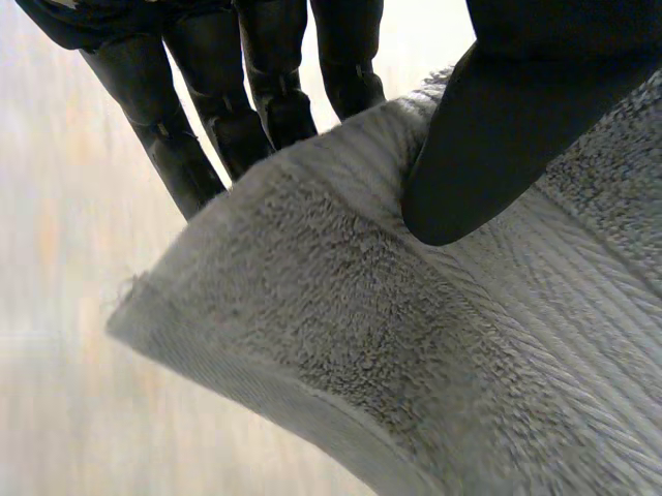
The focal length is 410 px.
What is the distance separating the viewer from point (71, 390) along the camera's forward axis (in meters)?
0.439

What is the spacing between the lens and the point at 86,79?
0.584 meters

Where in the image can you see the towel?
[413, 351]

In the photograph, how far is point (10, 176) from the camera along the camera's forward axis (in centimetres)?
50.8

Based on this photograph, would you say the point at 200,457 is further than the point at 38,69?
No

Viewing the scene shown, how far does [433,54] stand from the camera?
2.526 feet

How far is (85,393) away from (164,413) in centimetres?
8.8

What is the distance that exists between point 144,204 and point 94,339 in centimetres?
18.1

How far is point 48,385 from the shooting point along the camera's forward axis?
1.430 feet

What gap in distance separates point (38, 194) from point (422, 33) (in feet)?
2.312

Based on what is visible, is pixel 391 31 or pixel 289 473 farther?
pixel 391 31

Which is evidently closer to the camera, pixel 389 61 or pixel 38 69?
pixel 38 69

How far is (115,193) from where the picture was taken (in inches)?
20.88

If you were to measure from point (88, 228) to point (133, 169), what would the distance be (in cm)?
10.0

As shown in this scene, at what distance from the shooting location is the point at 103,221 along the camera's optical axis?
514 millimetres

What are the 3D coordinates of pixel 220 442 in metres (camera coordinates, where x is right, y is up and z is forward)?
(-0.125, -0.215, 0.453)

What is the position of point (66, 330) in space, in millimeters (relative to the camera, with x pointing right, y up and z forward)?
(-303, -90, 459)

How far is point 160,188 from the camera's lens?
54.6 cm
